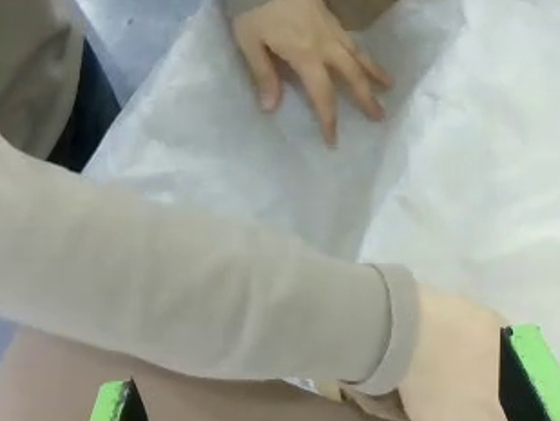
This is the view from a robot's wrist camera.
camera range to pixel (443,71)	18.0 inches
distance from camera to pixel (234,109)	21.1 inches
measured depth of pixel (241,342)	12.7 inches
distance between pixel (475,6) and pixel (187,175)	10.2 inches
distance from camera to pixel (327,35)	20.2 inches
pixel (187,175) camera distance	20.0 inches
